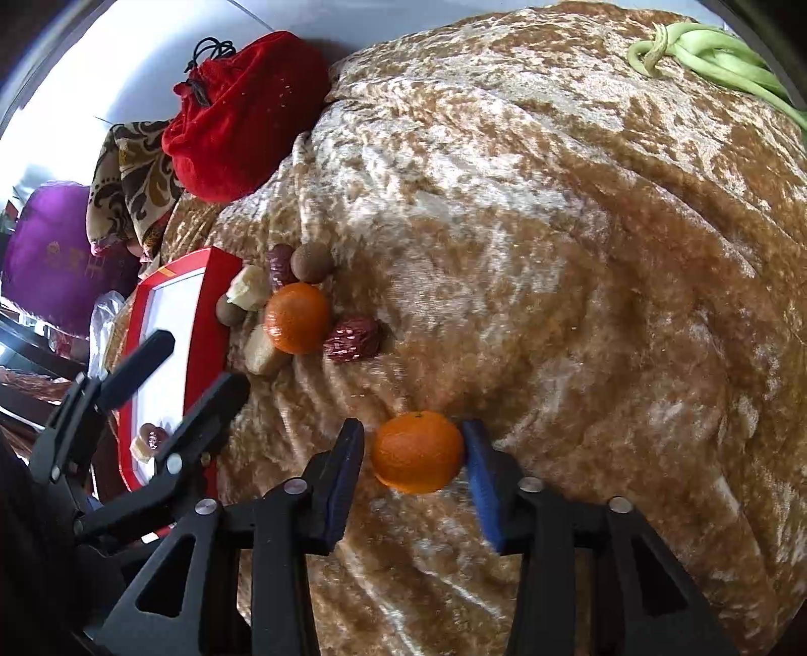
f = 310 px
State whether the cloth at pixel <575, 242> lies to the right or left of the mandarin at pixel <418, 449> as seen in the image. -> Right
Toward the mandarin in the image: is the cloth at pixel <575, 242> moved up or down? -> Down
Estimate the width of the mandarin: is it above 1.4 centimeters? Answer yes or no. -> Yes
